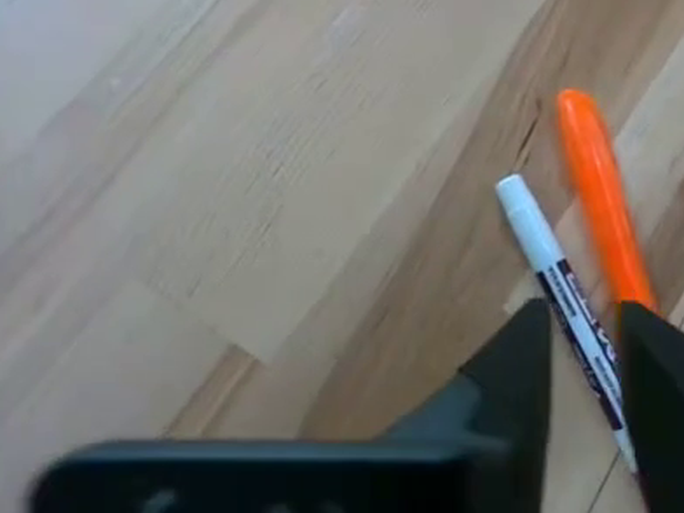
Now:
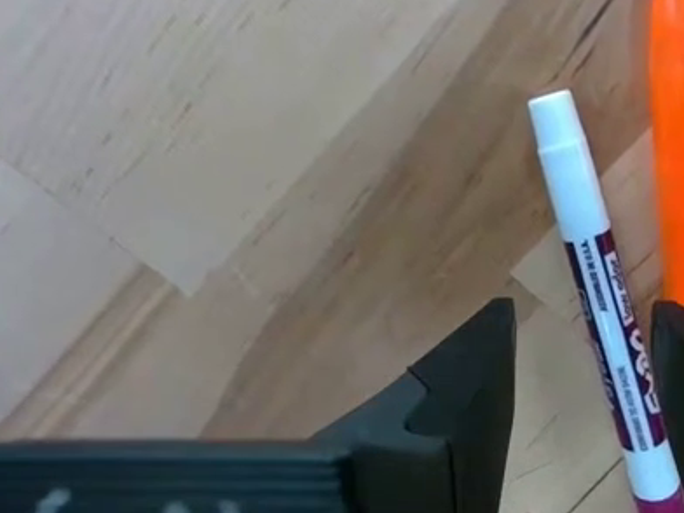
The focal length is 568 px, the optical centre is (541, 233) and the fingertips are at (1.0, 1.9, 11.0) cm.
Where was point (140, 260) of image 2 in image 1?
[231, 342]
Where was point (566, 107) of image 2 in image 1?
[519, 183]
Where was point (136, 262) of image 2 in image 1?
[228, 344]
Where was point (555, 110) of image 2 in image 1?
[513, 186]
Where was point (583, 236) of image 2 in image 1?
[548, 263]
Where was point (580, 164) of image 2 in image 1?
[536, 217]
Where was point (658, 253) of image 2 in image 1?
[604, 277]
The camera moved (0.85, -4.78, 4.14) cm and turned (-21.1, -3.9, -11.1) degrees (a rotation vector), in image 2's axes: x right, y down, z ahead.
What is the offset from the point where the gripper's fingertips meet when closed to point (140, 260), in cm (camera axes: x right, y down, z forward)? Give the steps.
In image 1: (231, 342)
Lens distortion: small
Corrected for the turn = (231, 342) rotated by (21.1, 3.9, 11.1) degrees = (280, 74)
Parallax in y = 74 - 260 = -186 px
Pixels from centre = 74 - 233 = -159 px
Depth = (focal length * move down - pixels from centre * move ahead) / parallax = (568 * (-4.78) - (-159) * 4.14) / (-186) = (-2715.04 - (-658.26)) / (-186) = -2056.78 / (-186) = 11.1 cm
Right of the camera = (x - centre x) * depth / focal length = (140 - 541) * 11.1 / 568 = -7.8 cm
Down from the camera = (y - centre y) * depth / focal length = (260 - 233) * 11.1 / 568 = 0.5 cm
Offset = (right, down, depth) - fingertips = (-7.8, 0.5, 11.1) - (1.0, 1.9, 11.0) = (-8.8, -1.4, 0.1) cm
Between the fingers? no
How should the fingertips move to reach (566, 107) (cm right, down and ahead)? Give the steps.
In image 1: (519, 183)
Lens distortion: small
Corrected for the turn = (519, 183) rotated by (21.1, 3.9, 11.1) degrees = (591, -44)
Parallax in y = -44 - 107 = -151 px
Pixels from centre = -44 - 233 = -277 px
Depth = (focal length * move down - pixels from centre * move ahead) / parallax = (568 * (-4.78) - (-277) * 4.14) / (-151) = (-2715.04 - (-1146.78)) / (-151) = -1568.26 / (-151) = 10.4 cm
Right of the camera = (x - centre x) * depth / focal length = (566 - 541) * 10.4 / 568 = 0.5 cm
Down from the camera = (y - centre y) * depth / focal length = (107 - 233) * 10.4 / 568 = -2.3 cm
Offset = (right, down, depth) - fingertips = (0.5, -2.3, 10.4) - (1.0, 1.9, 11.0) = (-0.5, -4.2, -0.6) cm
Between the fingers? no
